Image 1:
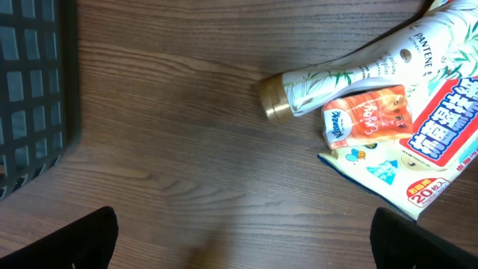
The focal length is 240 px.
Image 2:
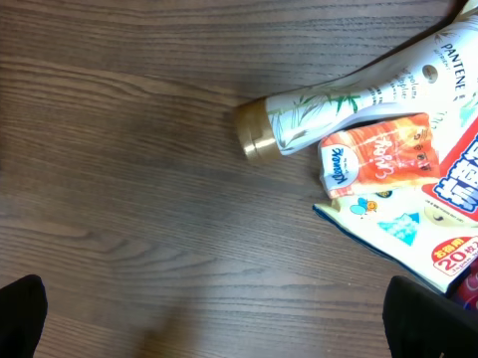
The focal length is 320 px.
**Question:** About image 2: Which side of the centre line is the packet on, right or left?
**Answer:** right

